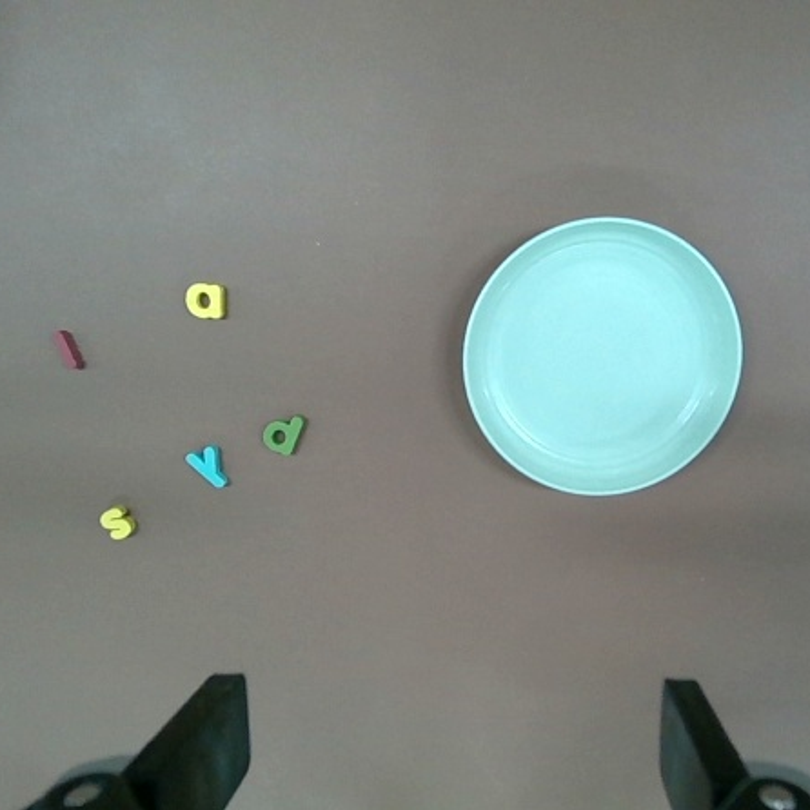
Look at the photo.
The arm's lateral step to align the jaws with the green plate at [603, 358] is 9 centimeters to the right.
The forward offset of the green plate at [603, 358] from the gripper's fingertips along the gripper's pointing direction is 37 centimeters.
